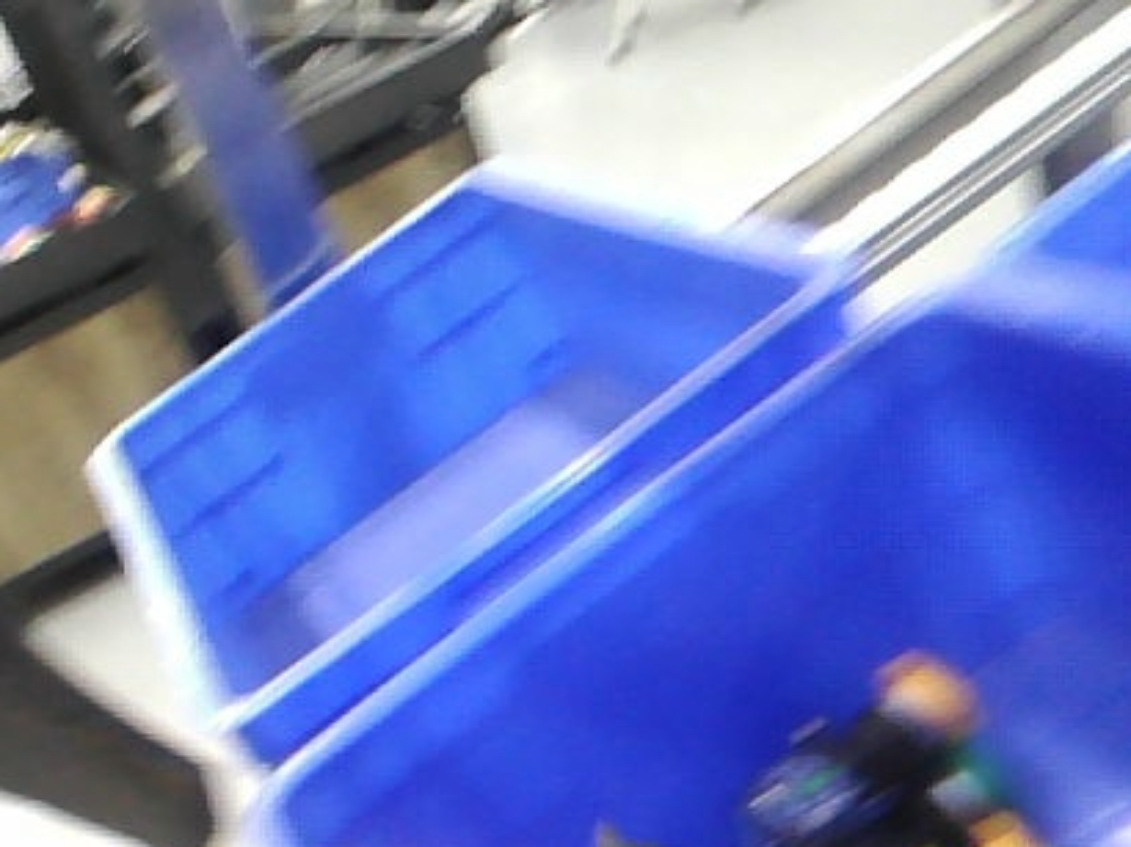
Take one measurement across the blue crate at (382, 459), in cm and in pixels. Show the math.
Real size ≈ 32.1 cm
Edges: (159, 626), (684, 232)
Apparent size = √((684 − 159)² + (626 − 232)²) = 656 px
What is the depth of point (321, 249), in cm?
94.5
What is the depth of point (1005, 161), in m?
0.956
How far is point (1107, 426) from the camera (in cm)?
45.3
